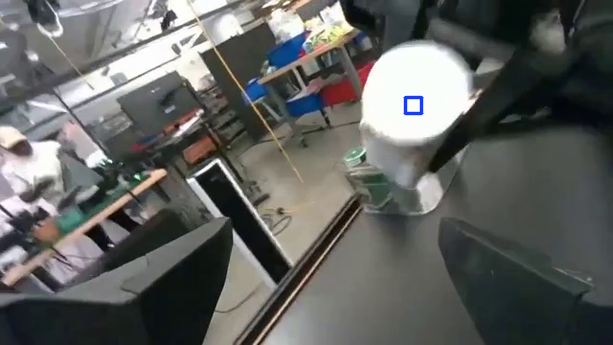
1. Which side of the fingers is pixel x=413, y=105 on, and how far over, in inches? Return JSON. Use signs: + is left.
{"left_in": -1.6}
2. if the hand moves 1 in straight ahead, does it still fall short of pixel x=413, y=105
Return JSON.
{"answer": true}
